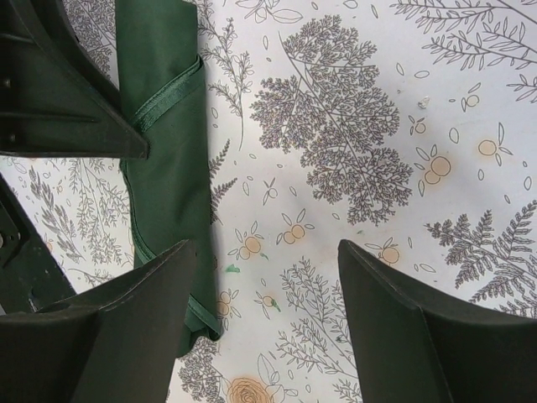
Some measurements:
the dark green napkin @ [159, 63] lateral side: Left.
the cloth @ [466, 146] lateral side: Right.
gripper advance to level with the dark green napkin @ [159, 63]: 5.0 inches.
